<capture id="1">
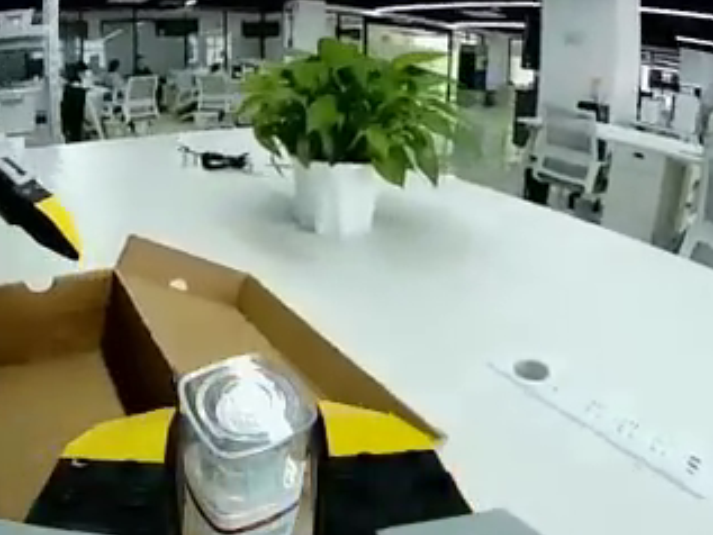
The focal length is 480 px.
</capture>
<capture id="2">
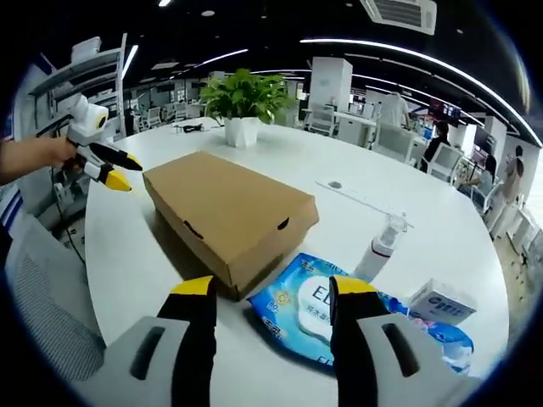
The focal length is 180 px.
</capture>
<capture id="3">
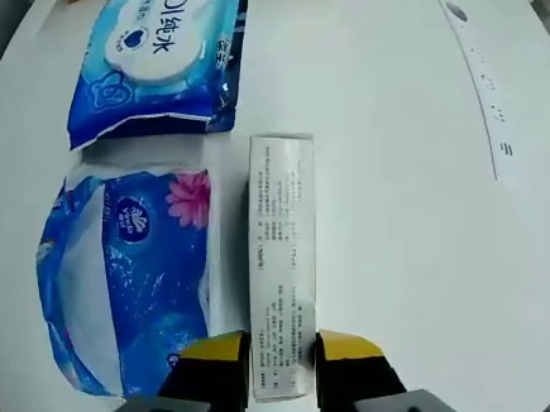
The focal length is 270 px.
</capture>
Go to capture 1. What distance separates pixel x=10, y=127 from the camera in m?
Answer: 1.85
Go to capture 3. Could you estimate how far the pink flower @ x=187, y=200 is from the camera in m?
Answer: 0.13
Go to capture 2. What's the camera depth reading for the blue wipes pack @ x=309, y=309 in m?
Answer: 0.16
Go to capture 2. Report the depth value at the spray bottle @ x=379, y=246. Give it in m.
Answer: 0.17
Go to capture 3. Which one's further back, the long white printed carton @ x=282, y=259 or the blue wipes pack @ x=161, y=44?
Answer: blue wipes pack
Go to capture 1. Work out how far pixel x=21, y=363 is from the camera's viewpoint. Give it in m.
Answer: 0.38
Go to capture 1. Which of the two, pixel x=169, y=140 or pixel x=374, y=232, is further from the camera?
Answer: pixel x=169, y=140
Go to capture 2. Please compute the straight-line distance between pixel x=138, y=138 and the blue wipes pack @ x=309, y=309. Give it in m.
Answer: 1.45
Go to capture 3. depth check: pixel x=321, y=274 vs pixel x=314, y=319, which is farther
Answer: pixel x=321, y=274
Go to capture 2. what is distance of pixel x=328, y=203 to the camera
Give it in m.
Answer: 0.40
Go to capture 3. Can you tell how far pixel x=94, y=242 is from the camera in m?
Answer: 0.10
